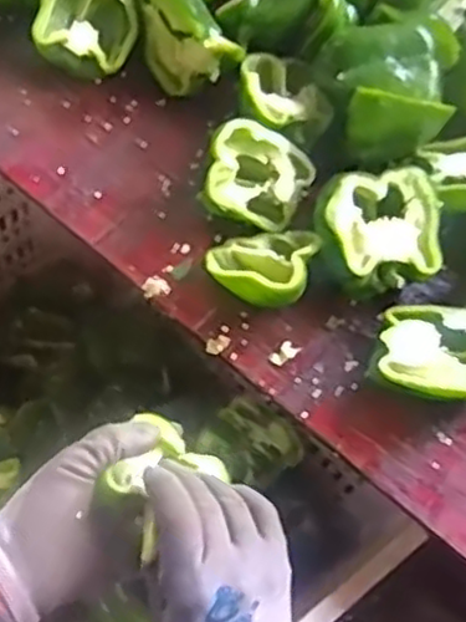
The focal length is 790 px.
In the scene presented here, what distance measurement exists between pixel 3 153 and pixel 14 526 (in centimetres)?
35.9

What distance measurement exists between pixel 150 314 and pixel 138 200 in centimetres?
23.0

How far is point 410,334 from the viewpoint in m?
0.607

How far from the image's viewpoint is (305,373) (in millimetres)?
612

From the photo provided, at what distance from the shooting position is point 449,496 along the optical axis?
0.595 m

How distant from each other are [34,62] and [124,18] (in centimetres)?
8.7

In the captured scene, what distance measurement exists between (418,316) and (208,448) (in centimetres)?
22.6

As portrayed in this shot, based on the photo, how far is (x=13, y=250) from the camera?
0.938m

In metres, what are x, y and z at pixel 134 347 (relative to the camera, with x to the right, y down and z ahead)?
(-0.105, 0.039, 0.842)

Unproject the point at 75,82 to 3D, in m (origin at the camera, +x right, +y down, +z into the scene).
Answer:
(-0.138, -0.193, 0.702)

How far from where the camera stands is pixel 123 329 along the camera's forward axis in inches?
34.02

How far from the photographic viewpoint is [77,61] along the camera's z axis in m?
0.684

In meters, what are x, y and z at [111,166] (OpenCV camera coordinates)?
(-0.102, -0.118, 0.669)

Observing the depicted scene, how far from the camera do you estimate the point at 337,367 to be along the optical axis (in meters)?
0.622

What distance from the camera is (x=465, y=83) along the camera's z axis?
712 mm

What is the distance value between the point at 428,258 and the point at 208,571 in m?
0.317

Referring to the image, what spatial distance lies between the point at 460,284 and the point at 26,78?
1.337ft

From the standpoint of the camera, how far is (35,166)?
66.1cm
